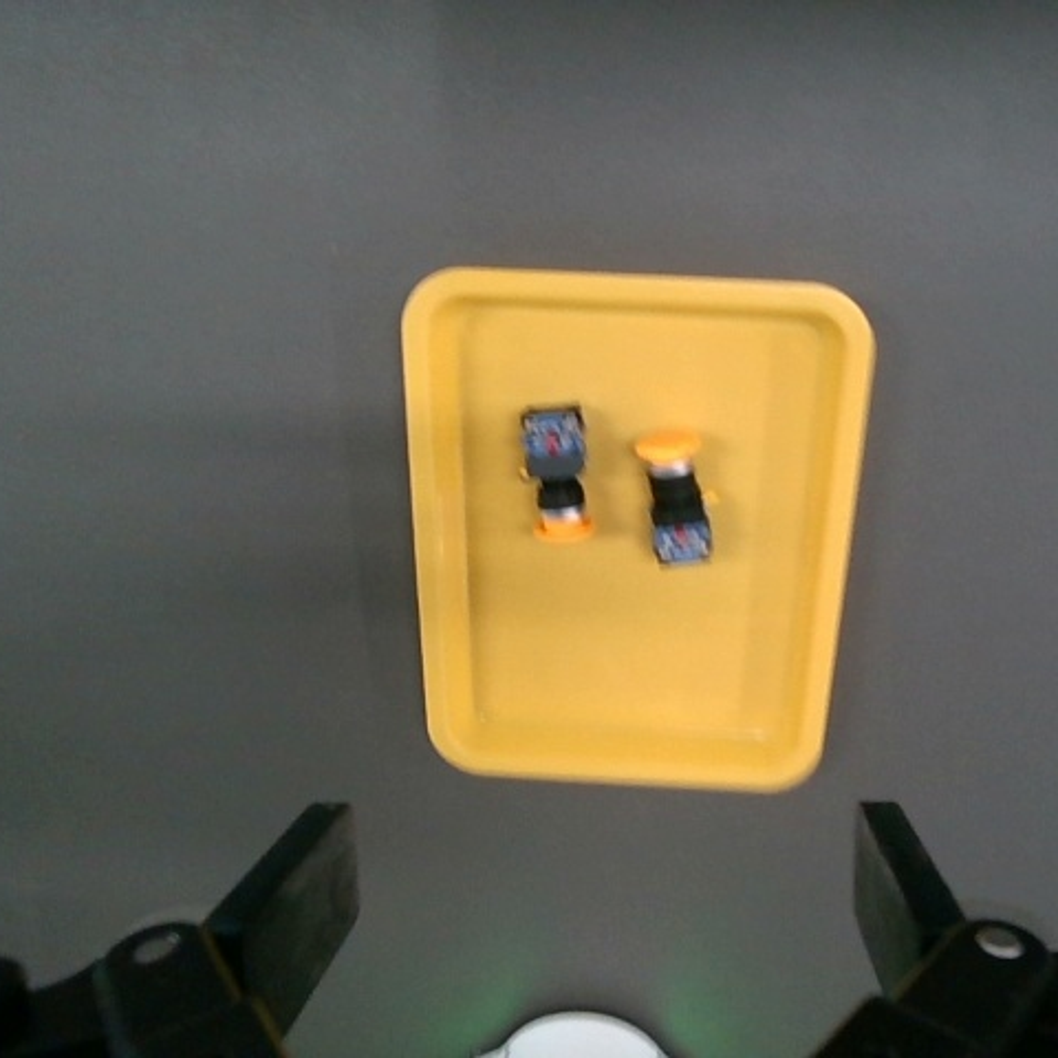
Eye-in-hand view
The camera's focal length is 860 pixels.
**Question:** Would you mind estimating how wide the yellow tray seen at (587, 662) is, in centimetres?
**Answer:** Best guess: 26.7 centimetres.

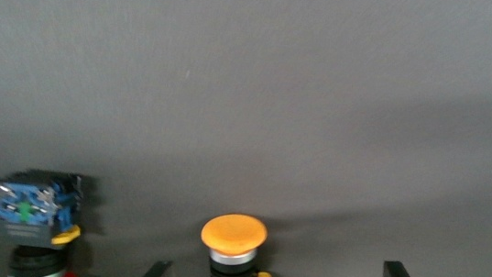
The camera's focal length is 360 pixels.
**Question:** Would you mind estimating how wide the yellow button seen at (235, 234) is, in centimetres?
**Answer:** Best guess: 4.0 centimetres.

